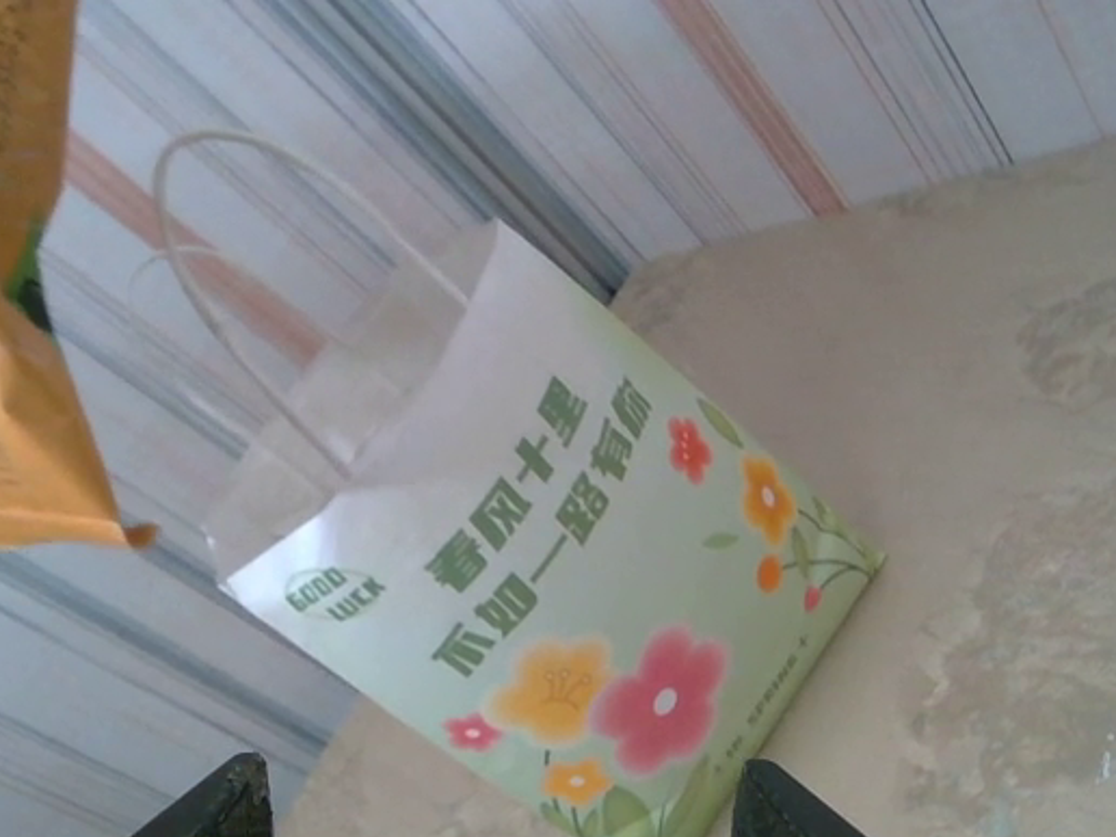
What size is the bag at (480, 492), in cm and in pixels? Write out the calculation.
True size ≈ 29.6 cm
Edge pixels: (309, 369), (781, 710)
Apparent size = √((781 - 309)² + (710 - 369)²) = 582 px
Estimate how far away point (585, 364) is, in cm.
31.7
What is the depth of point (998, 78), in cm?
49.8
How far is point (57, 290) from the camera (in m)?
0.682
